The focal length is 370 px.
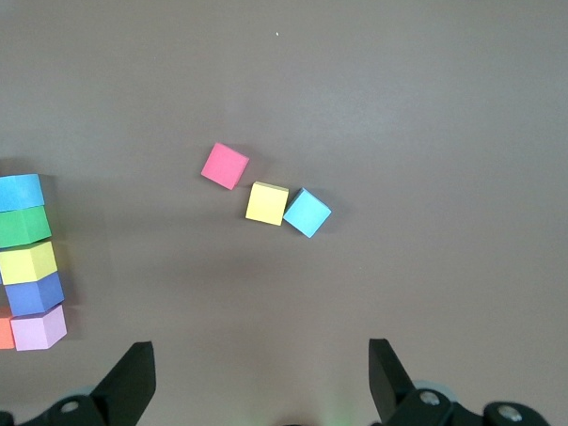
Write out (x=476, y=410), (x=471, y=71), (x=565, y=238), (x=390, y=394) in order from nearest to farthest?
(x=390, y=394), (x=471, y=71), (x=565, y=238), (x=476, y=410)

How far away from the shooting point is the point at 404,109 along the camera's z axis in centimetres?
64.5

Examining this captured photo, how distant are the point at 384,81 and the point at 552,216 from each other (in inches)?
15.90

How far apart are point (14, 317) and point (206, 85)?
554 millimetres

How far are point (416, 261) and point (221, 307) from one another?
1.266ft

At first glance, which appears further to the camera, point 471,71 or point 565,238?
point 565,238

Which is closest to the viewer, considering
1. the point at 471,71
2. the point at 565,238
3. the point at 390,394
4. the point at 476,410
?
the point at 390,394

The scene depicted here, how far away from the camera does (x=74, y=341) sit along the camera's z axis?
73.4 cm

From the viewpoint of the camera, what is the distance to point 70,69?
2.123 ft

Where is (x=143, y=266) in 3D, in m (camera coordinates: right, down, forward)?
(-0.272, 0.104, 0.705)

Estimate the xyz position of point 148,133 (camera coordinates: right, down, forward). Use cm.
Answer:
(-24.8, -14.6, 66.3)

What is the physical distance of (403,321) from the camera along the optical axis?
710 millimetres

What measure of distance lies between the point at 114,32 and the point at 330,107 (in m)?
0.402

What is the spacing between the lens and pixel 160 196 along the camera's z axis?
68.1 cm

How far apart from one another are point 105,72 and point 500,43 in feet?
2.281

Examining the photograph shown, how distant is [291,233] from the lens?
68.7cm

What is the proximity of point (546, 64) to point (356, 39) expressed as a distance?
0.334 meters

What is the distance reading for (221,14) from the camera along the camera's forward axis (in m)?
0.627

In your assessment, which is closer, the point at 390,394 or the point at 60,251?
the point at 390,394

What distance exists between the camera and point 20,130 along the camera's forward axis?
667 millimetres

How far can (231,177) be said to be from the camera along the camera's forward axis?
0.615 meters

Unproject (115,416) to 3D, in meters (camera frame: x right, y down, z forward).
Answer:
(-0.055, 0.066, 0.117)

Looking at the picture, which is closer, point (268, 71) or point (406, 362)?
point (268, 71)
